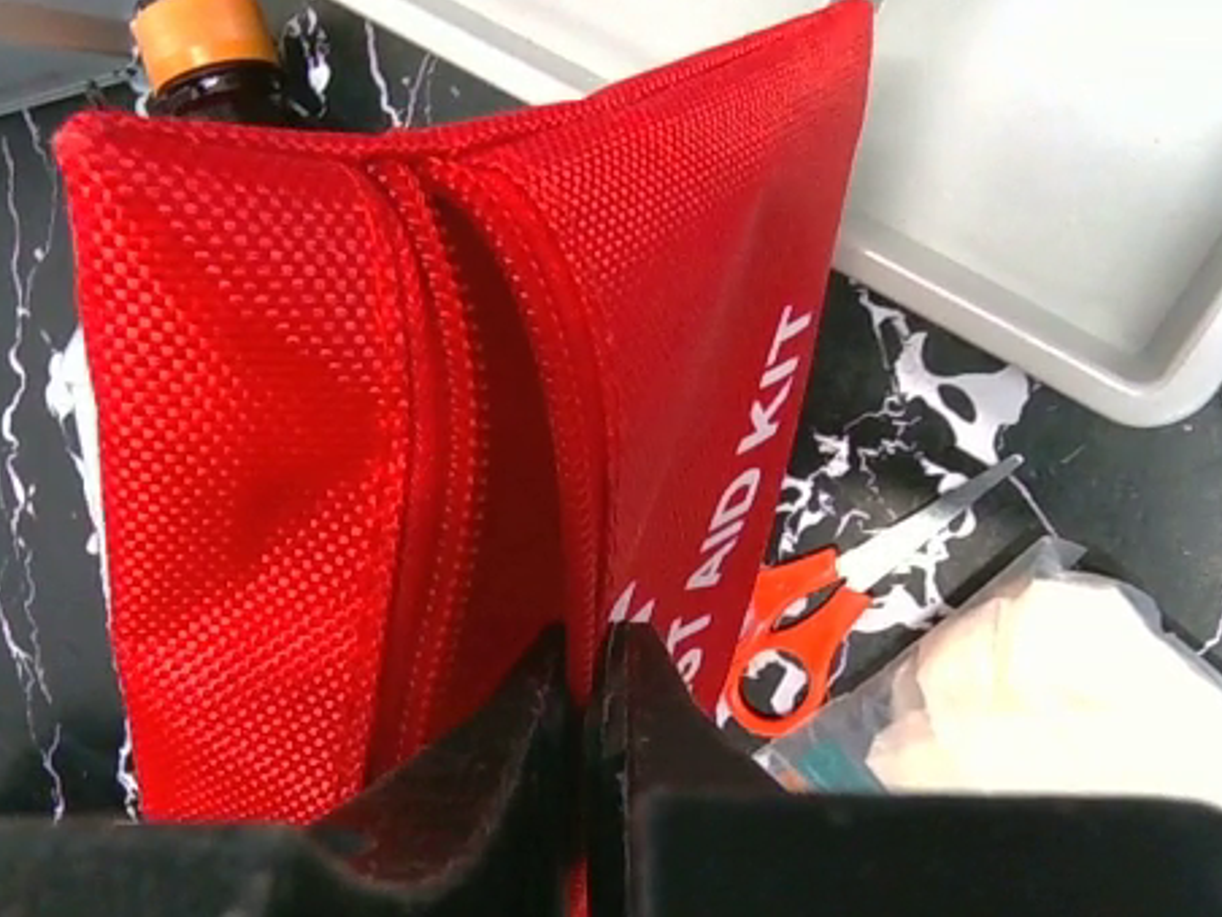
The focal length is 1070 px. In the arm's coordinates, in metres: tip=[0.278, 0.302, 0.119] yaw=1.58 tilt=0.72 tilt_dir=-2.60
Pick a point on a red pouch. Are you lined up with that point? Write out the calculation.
Red pouch: pixel (444, 390)
Where the gripper would land if lowered vertically: (677, 571)
Gap right in the picture ≈ 0.004 m
Gap up in the picture ≈ 0.041 m
Picture right, in the arm's axes = (cos(yaw), sin(yaw)) = (cos(1.58), sin(1.58)) = (-0.009, 1.000)
Picture up, in the arm's axes = (-sin(yaw), cos(yaw)) = (-1.000, -0.009)
Move = gap right × picture right + gap up × picture up = 0.004 × (-0.009, 1.000) + 0.041 × (-1.000, -0.009) = (-0.041, 0.004) m
Goal = tip + move = (0.278, 0.302) + (-0.041, 0.004) = (0.237, 0.306) m
Distance to move = √((-0.041)² + 0.004²) = 0.041 m
Lined up (within 0.02 m)? 0.041 ≥ 0.02, so no
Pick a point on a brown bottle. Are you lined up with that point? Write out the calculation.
Brown bottle: pixel (204, 39)
Where the gripper would land if lowered vertically: (677, 571)
Gap right in the picture ≈ -0.123 m
Gap up in the picture ≈ 0.095 m
Picture right, in the arm's axes = (cos(yaw), sin(yaw)) = (cos(1.58), sin(1.58)) = (-0.009, 1.000)
Picture up, in the arm's axes = (-sin(yaw), cos(yaw)) = (-1.000, -0.009)
Move = gap right × picture right + gap up × picture up = -0.123 × (-0.009, 1.000) + 0.095 × (-1.000, -0.009) = (-0.094, -0.124) m
Goal = tip + move = (0.278, 0.302) + (-0.094, -0.124) = (0.184, 0.178) m
Distance to move = √((-0.094)² + (-0.124)²) = 0.156 m
Lined up (within 0.02 m)? 0.156 ≥ 0.02, so no
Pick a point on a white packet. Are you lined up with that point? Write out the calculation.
White packet: pixel (1053, 688)
Where the gripper would land if lowered vertically: (677, 571)
Gap right in the picture ≈ 0.061 m
Gap up in the picture ≈ -0.035 m
Picture right, in the arm's axes = (cos(yaw), sin(yaw)) = (cos(1.58), sin(1.58)) = (-0.009, 1.000)
Picture up, in the arm's axes = (-sin(yaw), cos(yaw)) = (-1.000, -0.009)
Move = gap right × picture right + gap up × picture up = 0.061 × (-0.009, 1.000) + (-0.035) × (-1.000, -0.009) = (0.034, 0.061) m
Goal = tip + move = (0.278, 0.302) + (0.034, 0.061) = (0.312, 0.363) m
Distance to move = √(0.034² + 0.061²) = 0.070 m
Lined up (within 0.02 m)? 0.070 ≥ 0.02, so no
